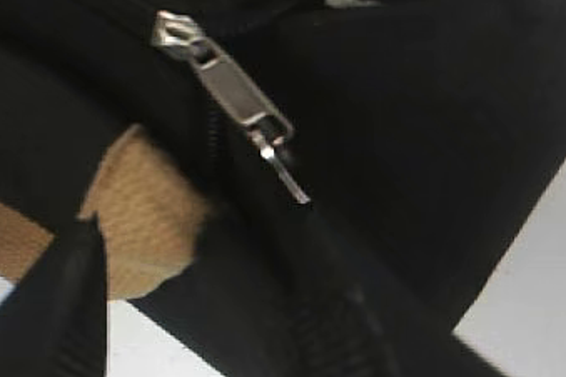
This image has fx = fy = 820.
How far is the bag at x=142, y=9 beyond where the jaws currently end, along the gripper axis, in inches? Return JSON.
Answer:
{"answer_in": 1.9}
